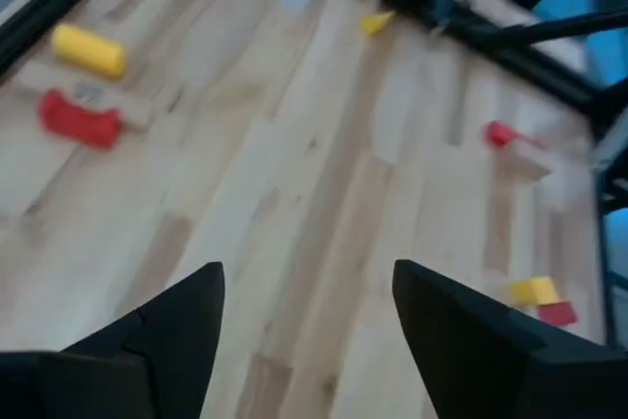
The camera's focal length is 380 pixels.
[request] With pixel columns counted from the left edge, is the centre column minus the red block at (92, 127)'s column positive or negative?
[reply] Positive.
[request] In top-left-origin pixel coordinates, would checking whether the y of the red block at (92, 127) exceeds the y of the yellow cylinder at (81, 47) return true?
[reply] Yes.
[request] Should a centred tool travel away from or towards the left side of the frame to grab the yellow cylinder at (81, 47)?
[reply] Towards.
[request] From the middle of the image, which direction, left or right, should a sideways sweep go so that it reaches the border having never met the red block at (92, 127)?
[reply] Right.
